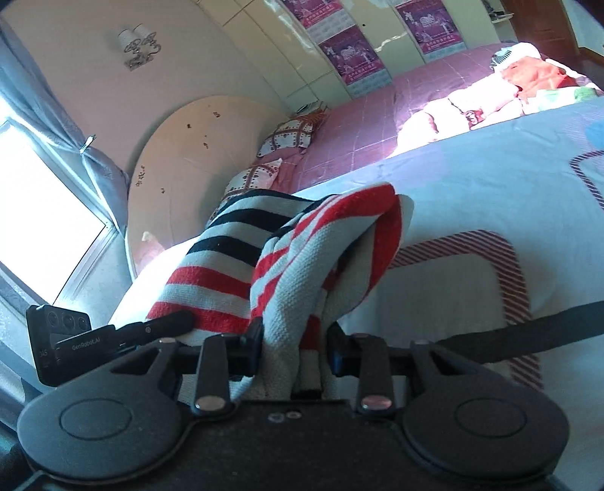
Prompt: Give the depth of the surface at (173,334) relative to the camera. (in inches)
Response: ~8.7 inches

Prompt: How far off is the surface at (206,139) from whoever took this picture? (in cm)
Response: ~160.2 centimeters

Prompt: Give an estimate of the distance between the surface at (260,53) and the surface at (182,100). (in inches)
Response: ~42.1 inches

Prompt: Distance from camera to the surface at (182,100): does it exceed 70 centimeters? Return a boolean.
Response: True

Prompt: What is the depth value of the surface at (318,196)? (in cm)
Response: ~48.2 centimeters

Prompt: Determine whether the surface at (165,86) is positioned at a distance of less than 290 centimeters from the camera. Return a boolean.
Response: True

